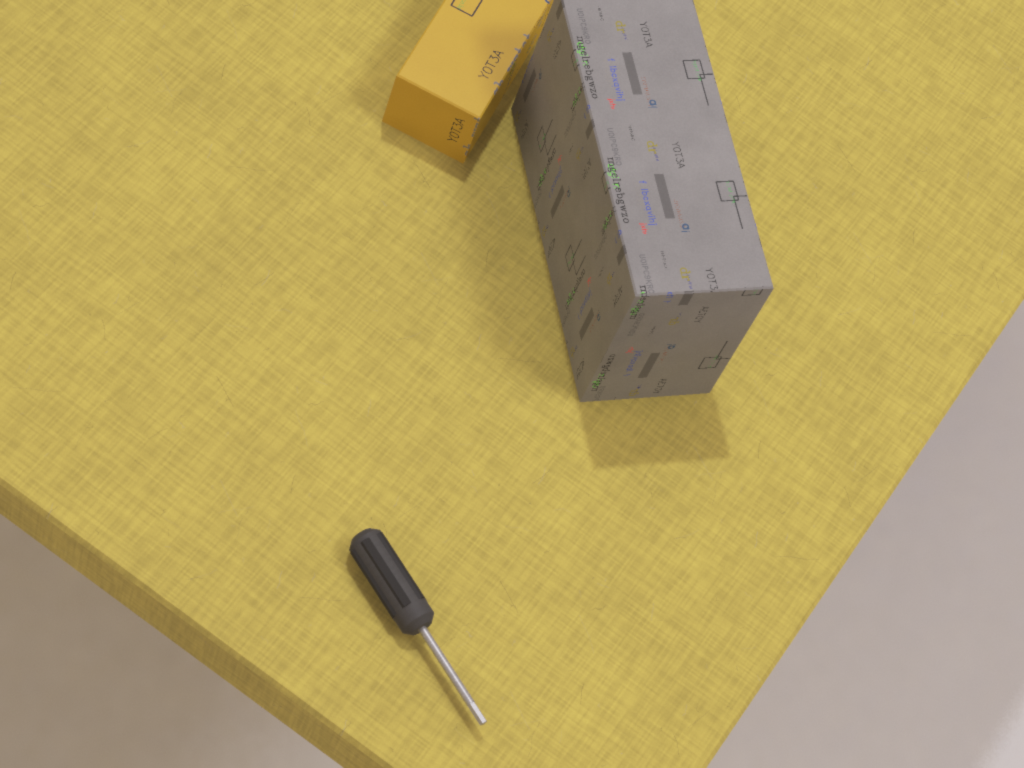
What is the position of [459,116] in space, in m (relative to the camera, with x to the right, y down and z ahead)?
(-0.025, -0.125, 1.172)

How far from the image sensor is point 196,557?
42.09 inches

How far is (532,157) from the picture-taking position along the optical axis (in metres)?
1.193

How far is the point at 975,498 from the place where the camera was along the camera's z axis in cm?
193.8

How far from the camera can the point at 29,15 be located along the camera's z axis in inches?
46.62

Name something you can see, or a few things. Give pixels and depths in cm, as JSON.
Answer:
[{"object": "box", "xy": [638, 198], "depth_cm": 109.3}]

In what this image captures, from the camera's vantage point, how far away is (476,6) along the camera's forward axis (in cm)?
119.8

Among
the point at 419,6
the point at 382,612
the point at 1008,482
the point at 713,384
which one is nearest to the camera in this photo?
the point at 382,612

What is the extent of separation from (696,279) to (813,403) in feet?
0.426

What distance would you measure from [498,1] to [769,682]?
76.1 cm

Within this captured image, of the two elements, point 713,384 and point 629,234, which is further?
point 713,384

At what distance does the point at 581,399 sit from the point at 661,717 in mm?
155

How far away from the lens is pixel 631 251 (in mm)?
1078

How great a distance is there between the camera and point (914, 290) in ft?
4.018

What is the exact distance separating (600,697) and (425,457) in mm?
133

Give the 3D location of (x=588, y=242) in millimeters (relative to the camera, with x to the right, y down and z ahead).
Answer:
(34, -63, 1123)

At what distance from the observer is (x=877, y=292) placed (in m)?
1.219

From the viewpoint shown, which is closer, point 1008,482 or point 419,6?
point 419,6
